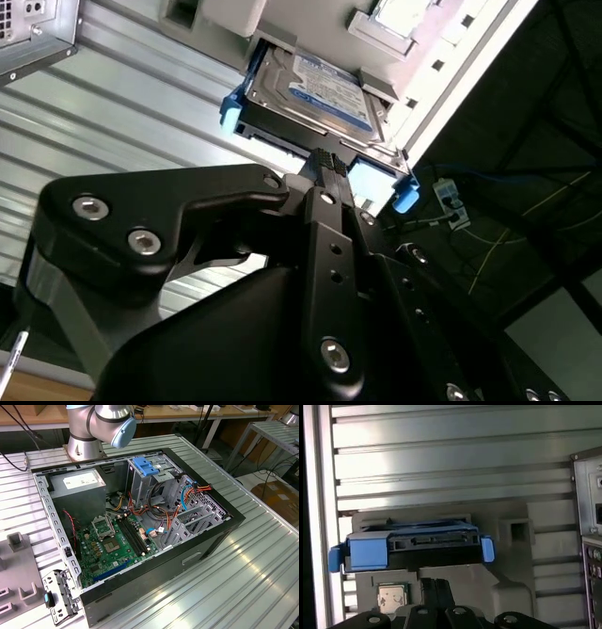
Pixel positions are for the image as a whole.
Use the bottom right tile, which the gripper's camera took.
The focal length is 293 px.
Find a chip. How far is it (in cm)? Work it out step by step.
Pixel: (393, 597)
Edge pixels: (377, 598), (409, 598)
Size in pixels = 409 - 377 = 32 px
Actual size: about 3.7 cm
Distance from the camera = focal length * actual size / size in pixels = 293 * 3.7 / 32 = 33.9 cm
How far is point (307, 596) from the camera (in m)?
1.179
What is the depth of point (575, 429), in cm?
37.2
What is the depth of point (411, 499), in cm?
36.8
